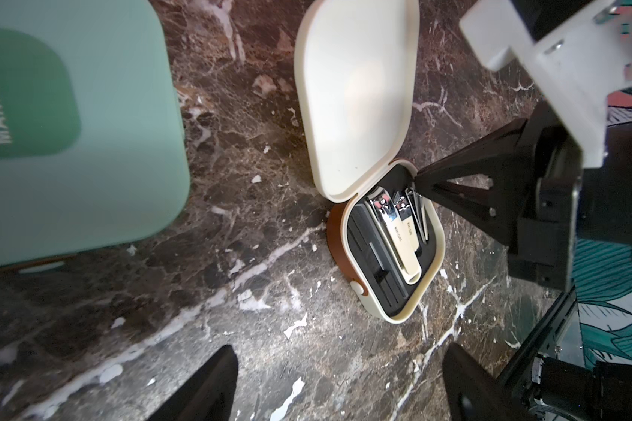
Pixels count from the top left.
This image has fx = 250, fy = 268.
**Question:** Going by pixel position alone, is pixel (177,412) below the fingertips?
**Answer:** Yes

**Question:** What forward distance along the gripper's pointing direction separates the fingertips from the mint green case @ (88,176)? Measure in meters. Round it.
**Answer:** 0.03 m

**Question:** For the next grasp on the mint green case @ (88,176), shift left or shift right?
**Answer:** Left

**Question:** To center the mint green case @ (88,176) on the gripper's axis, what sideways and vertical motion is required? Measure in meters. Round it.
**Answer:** Left 0.09 m; up 0.06 m

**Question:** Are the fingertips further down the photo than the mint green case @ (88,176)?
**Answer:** Yes

